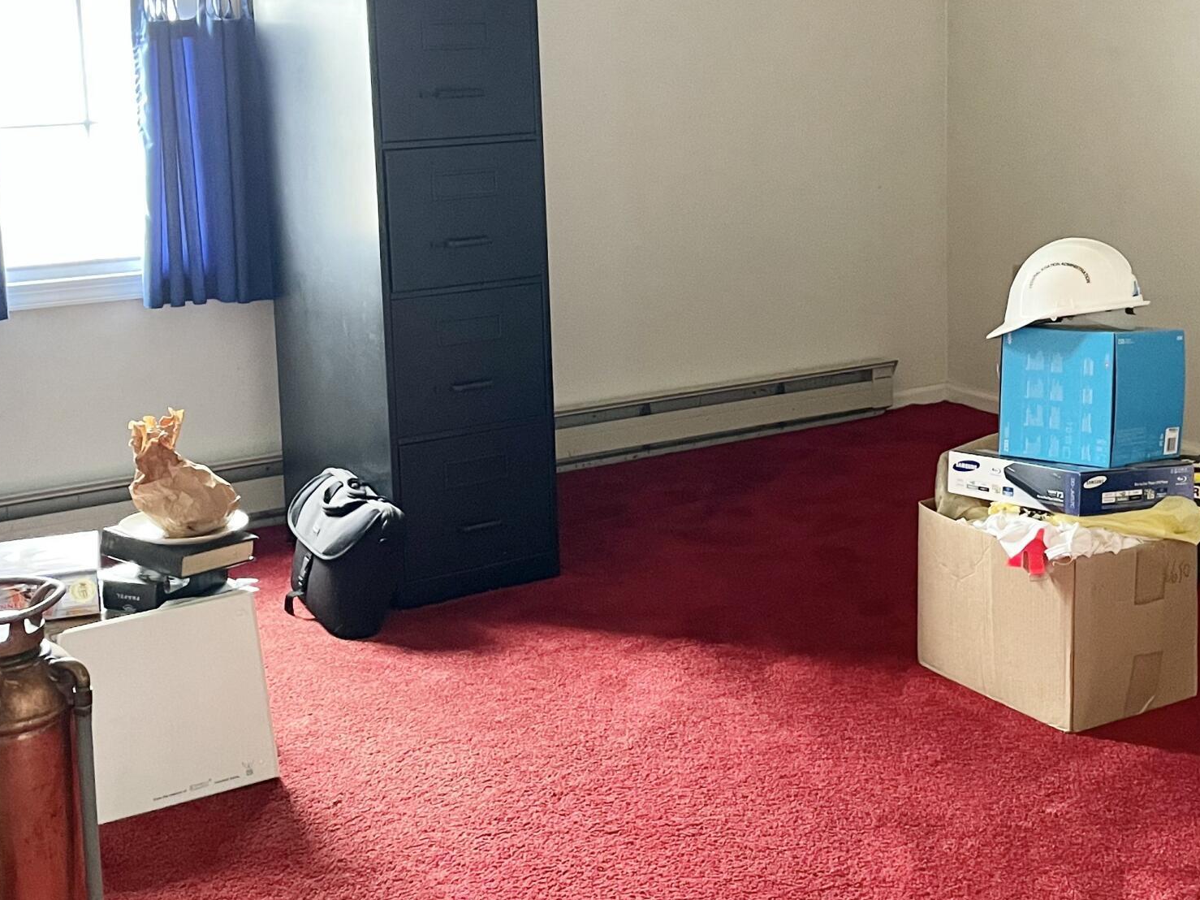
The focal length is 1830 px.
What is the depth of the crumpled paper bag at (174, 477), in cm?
309.0
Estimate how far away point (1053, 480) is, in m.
3.369
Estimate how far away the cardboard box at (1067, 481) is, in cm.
340.7
